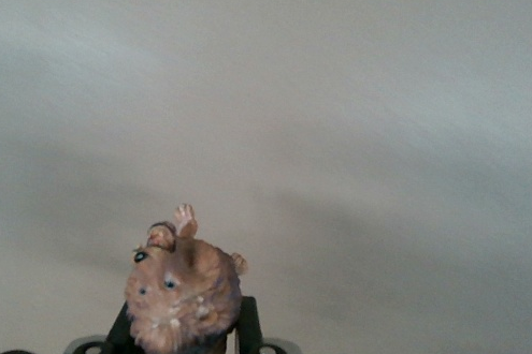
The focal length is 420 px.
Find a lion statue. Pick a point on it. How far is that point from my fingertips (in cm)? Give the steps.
Where the fingertips would meet: pixel (190, 336), depth ≈ 16.4 cm
Lion statue: pixel (182, 296), depth ≈ 11.5 cm
Forward = object depth − fingertip depth = 11.5 − 16.4 = -4.9 cm
Right of the fingertips ≈ 0.1 cm
Down from the fingertips ≈ -3.0 cm
Total distance = √(forward² + right² + down²) = √((-4.9)² + 0.1² + (-3.0)²) = 5.7 cm
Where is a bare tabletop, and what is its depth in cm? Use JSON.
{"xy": [213, 78], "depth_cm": 27.2}
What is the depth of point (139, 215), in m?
0.293
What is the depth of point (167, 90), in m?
0.276
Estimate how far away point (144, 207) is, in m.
0.291
